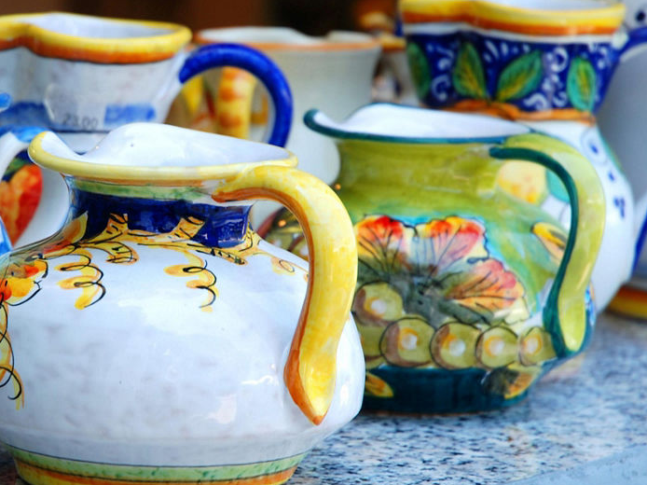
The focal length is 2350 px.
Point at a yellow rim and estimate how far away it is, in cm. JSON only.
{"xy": [143, 171], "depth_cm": 98.7}
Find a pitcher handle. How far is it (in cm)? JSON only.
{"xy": [320, 276], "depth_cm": 97.3}
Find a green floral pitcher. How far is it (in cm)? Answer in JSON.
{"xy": [461, 256], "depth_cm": 114.0}
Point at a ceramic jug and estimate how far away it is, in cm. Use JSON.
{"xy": [164, 324], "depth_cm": 97.1}
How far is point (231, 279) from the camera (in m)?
0.994
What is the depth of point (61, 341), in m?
0.975
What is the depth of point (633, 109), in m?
1.416
